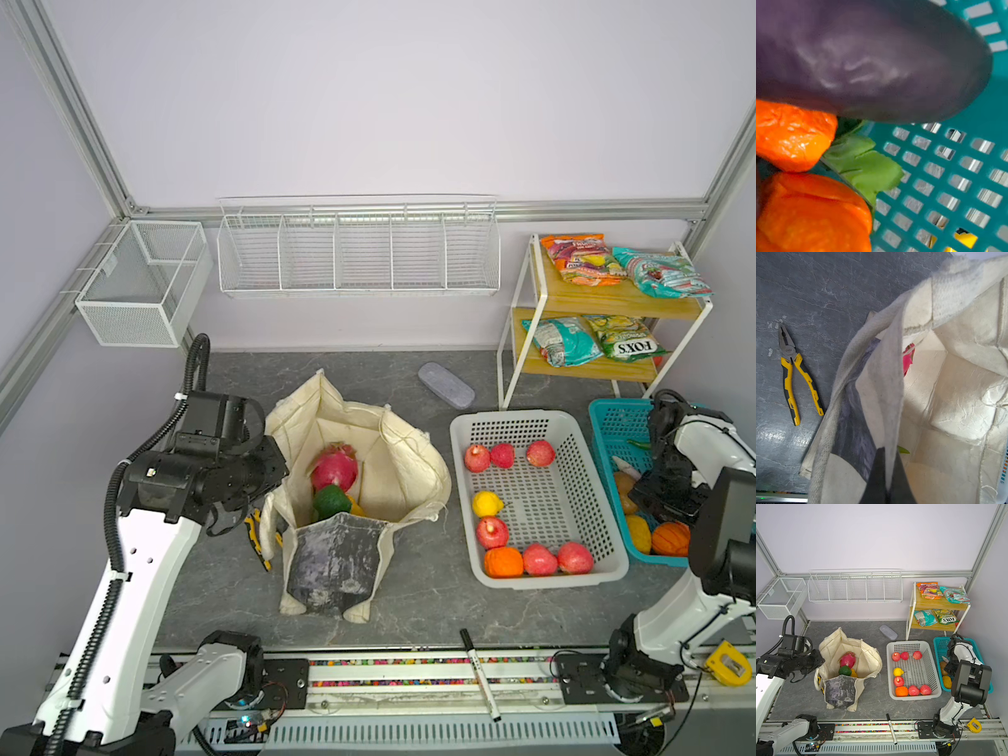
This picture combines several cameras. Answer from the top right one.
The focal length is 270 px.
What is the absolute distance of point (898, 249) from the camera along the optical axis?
0.147m

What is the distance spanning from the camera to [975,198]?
0.484ft

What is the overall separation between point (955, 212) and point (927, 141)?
0.136 feet

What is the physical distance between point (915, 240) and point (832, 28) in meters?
0.113

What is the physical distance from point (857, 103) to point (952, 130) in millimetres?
89

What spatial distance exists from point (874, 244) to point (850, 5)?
11.8cm

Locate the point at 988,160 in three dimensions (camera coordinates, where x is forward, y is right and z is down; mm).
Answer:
(151, 47, 16)

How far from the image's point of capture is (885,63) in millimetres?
87

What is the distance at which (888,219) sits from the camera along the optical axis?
15.4 cm

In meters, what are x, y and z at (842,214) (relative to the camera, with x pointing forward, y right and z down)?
(0.111, -0.016, 0.035)

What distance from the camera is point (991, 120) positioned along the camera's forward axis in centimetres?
15.6

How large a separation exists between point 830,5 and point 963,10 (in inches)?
2.94

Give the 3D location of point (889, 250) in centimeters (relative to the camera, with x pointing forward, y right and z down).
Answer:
(14.7, 0.3, 6.2)

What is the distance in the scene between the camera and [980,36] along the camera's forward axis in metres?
0.119

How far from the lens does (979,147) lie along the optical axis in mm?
158

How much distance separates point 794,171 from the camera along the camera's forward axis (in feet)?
0.376

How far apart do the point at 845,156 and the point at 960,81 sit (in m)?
0.057

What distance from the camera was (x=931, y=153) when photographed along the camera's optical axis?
16.2cm
